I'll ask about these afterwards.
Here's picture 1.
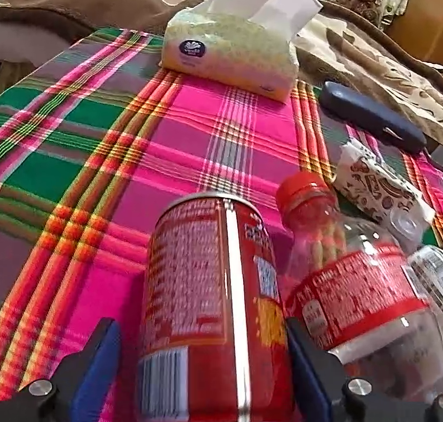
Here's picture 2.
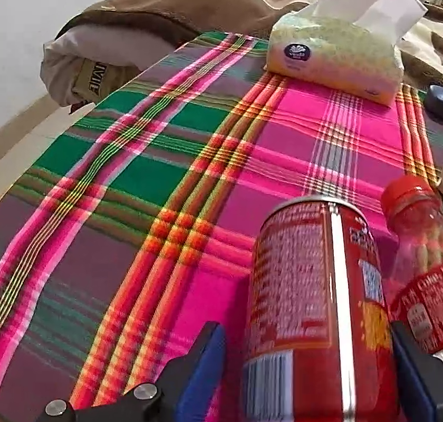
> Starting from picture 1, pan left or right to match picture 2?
left
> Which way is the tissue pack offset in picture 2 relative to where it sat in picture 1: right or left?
right
